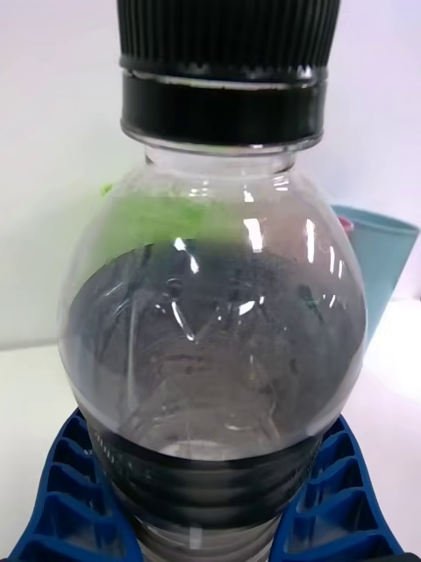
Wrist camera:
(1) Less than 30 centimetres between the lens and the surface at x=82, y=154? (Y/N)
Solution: N
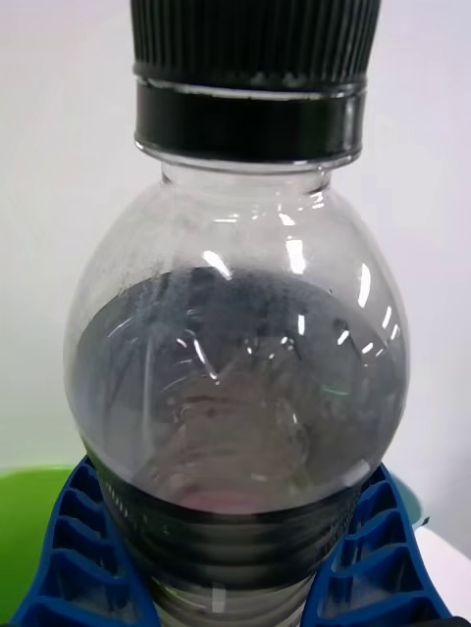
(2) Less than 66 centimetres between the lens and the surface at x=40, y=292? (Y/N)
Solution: Y
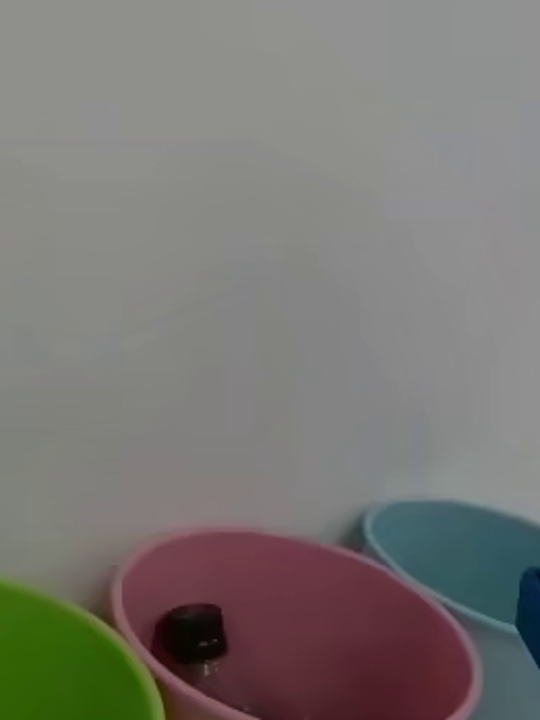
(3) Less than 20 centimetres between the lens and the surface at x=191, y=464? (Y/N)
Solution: N
